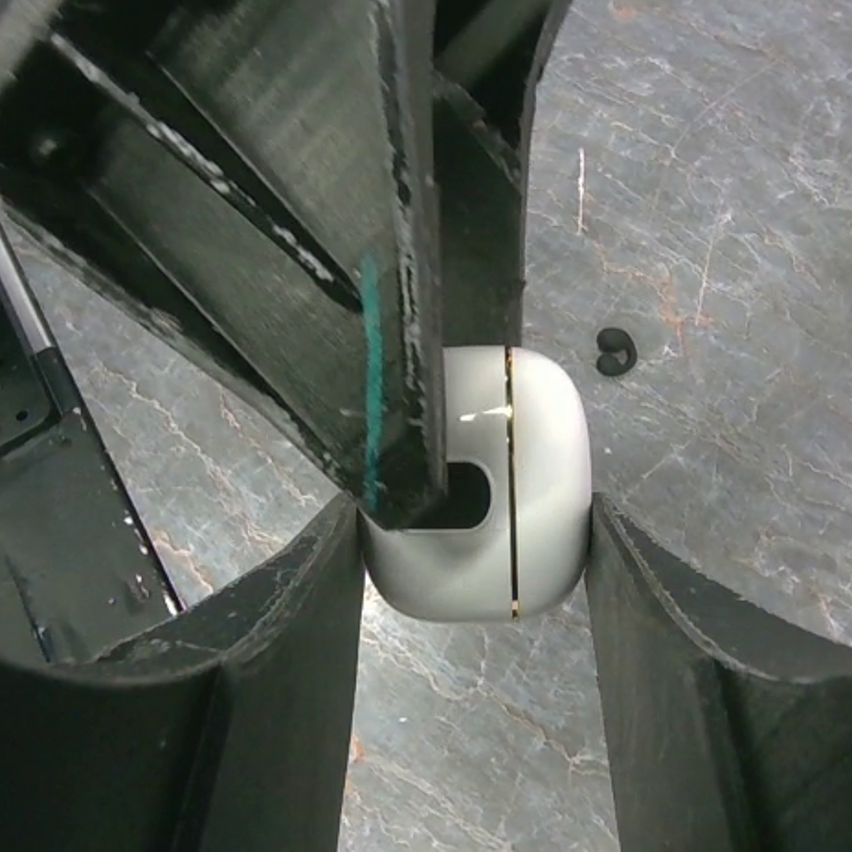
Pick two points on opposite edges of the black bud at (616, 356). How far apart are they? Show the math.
Actual span ~ 2.6 cm
Endpoints: (616, 327), (616, 375)
Apparent span = 375 - 327 = 48 px
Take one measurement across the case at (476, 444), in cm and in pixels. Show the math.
Actual span ~ 5.2 cm
Endpoints: (476, 346), (476, 621)
Apparent span = 621 - 346 = 275 px
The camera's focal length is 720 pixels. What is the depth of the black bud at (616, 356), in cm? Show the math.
Depth = focal length * actual span / apparent span = 720 * 2.6 / 48 = 39.0 cm
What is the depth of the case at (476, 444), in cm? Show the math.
Depth = focal length * actual span / apparent span = 720 * 5.2 / 275 = 13.6 cm
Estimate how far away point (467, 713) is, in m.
0.32
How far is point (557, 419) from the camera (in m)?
0.13
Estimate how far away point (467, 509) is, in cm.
12.8
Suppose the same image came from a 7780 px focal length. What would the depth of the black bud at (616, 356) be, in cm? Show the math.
Depth = focal length * actual span / apparent span = 7780 * 2.6 / 48 = 421.4 cm
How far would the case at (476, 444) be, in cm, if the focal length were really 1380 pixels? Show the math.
Depth = focal length * actual span / apparent span = 1380 * 5.2 / 275 = 26.1 cm
